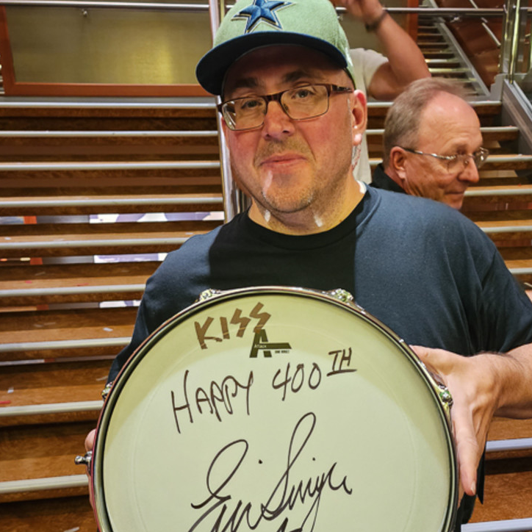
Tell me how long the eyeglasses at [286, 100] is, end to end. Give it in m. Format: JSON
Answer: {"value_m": 0.149}
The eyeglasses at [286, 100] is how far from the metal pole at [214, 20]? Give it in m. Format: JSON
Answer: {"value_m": 1.484}
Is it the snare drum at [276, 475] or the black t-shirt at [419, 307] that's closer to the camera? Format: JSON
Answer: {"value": "snare drum"}
